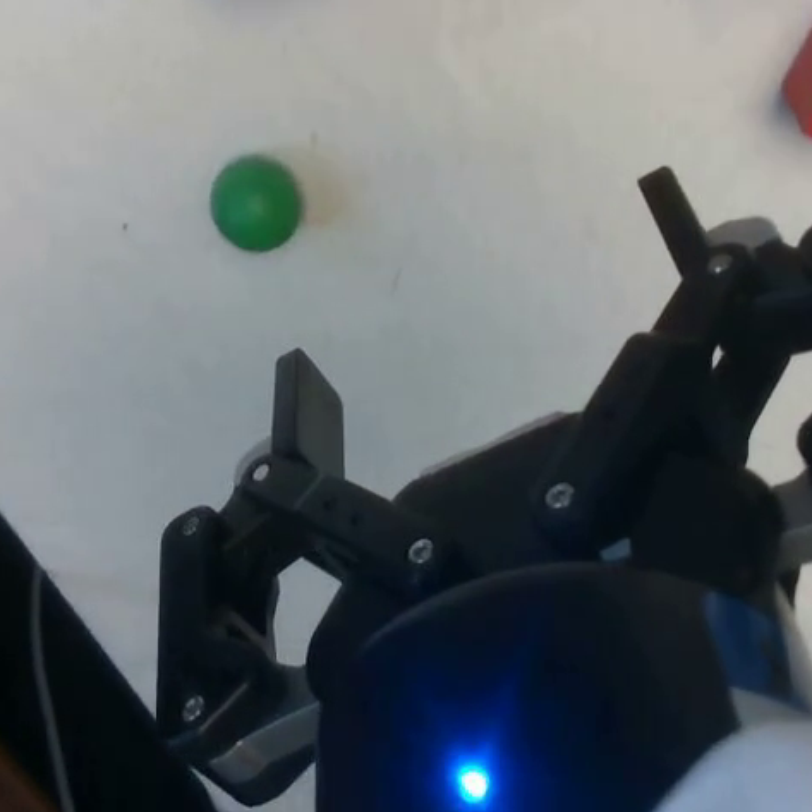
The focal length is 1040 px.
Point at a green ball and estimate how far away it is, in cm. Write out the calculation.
Location: (254, 193)
Edges: (256, 155), (256, 251)
Span in pixels = 251 - 155 = 96 px
Physical span ≈ 4.3 cm
Depth = focal length · physical span / span in pixels = 1040 · 4.3 / 96 = 46.6 cm
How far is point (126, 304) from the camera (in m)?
0.565
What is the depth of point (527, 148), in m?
0.478
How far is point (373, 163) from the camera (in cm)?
49.3
